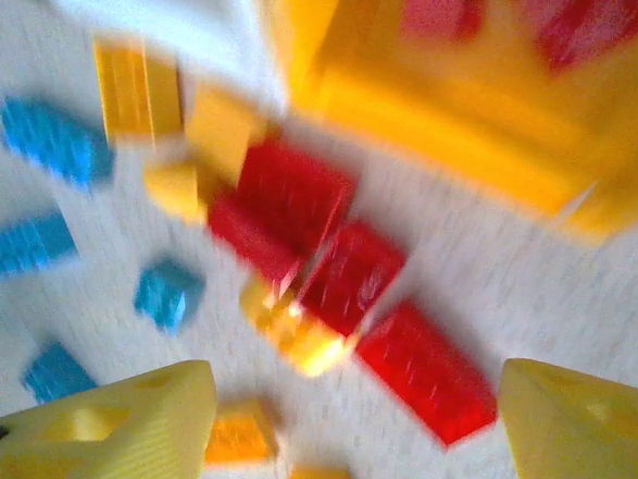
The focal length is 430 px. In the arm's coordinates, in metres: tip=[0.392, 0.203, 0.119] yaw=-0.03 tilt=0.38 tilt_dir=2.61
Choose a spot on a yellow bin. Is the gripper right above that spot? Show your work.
Yellow bin: at (489, 87)
Spot straight below the gripper: (435, 235)
Error right in the image ≈ 0.020 m
Error up in the image ≈ 0.063 m
Image right, in the arm's axes = (cos(yaw), sin(yaw)) = (cos(-0.03), sin(-0.03)) = (1.000, -0.030)
Image up, in the arm's axes = (-sin(yaw), cos(yaw)) = (0.030, 1.000)
Move = error right · image right + error up · image up = 0.020 · (1.000, -0.030) + 0.063 · (0.030, 1.000) = (0.022, 0.062) m
Target = tip + move = (0.392, 0.203) + (0.022, 0.062) = (0.414, 0.265) m
Distance to move = √(0.022² + 0.062²) = 0.066 m
Lined up (within 0.02 m)? 0.066 ≥ 0.02, so no
